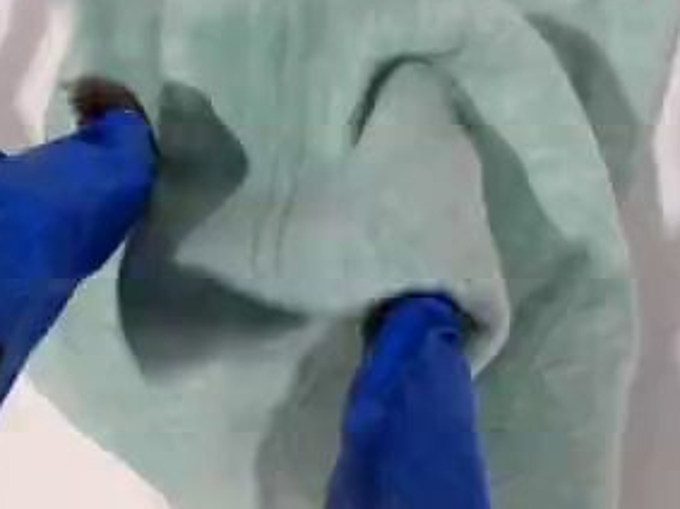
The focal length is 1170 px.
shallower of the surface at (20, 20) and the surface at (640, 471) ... The surface at (640, 471).
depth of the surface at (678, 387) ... 24.3 centimetres.
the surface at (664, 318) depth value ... 24.7 centimetres.
